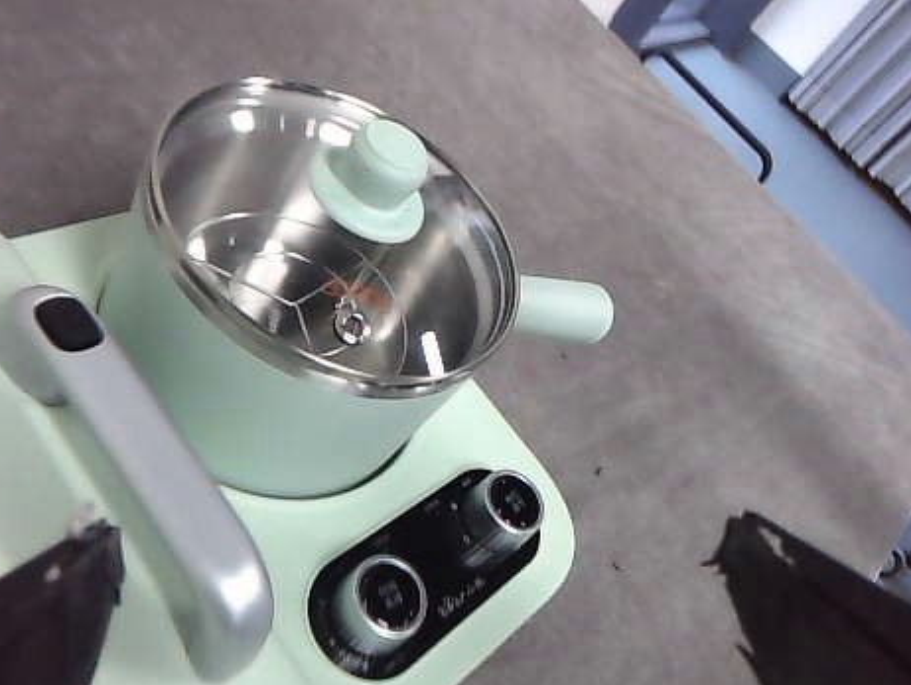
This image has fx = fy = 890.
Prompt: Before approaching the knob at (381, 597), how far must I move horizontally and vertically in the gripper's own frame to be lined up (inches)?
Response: Go 0.7 inches left and 5.7 inches down.

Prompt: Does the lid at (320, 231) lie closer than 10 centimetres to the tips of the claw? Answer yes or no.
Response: no

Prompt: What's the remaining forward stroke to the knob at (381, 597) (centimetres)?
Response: Estimated 18.2 centimetres.

